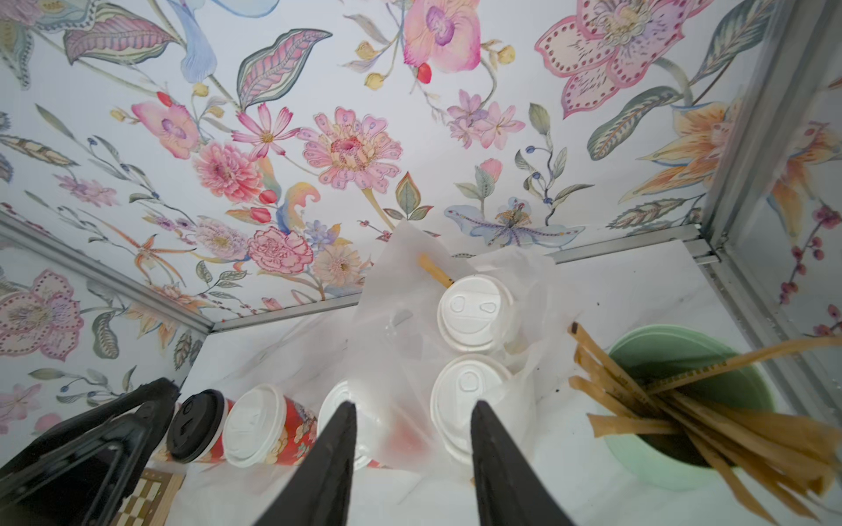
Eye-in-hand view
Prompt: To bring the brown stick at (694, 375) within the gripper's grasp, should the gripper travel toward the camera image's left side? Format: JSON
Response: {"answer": "no"}

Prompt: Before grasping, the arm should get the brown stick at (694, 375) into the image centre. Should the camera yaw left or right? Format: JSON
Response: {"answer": "right"}

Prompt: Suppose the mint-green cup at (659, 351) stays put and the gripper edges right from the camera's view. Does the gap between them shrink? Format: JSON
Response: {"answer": "yes"}

